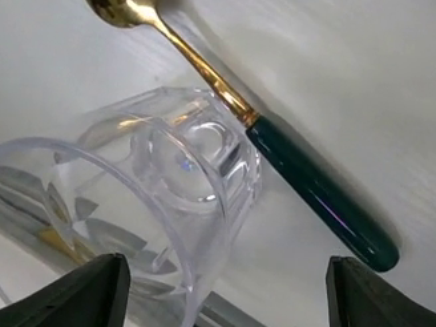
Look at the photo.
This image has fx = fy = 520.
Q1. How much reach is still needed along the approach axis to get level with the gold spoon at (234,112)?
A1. 3.1 in

